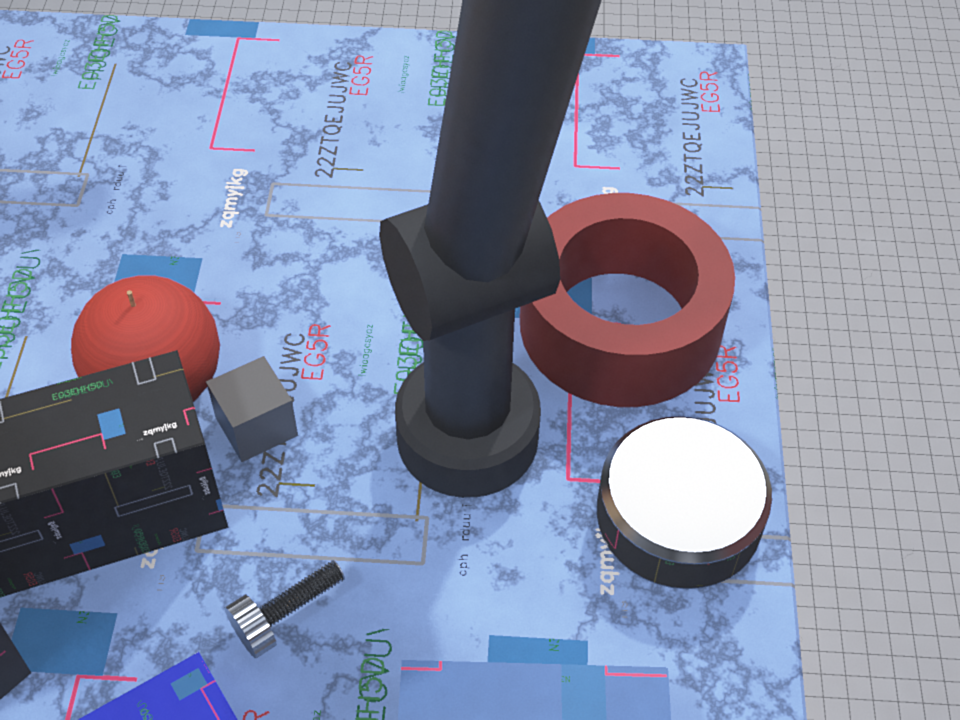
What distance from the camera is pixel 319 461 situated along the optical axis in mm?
714

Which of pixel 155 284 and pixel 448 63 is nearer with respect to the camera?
pixel 155 284

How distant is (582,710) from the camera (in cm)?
60.1

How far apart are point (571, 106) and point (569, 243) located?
16.5cm

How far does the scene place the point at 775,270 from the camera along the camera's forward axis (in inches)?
66.30

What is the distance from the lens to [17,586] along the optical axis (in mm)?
662

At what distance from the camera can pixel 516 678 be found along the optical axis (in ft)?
2.00

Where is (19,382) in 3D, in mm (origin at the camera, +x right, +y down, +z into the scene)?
(-253, 12, 743)

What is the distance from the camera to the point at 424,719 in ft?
1.96

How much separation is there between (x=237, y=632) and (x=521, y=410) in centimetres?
17.9

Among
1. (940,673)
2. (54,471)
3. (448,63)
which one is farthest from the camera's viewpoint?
(940,673)

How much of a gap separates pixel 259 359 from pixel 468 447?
0.406ft

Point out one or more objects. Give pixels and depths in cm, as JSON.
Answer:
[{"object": "can", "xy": [683, 502], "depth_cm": 66.1}]

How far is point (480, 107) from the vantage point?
1.519 feet

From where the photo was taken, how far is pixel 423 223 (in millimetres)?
578

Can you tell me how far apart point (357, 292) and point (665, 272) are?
0.18 metres

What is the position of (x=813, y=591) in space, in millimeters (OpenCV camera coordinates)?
(350, 243, 1420)

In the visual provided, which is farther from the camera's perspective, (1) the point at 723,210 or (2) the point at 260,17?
(2) the point at 260,17
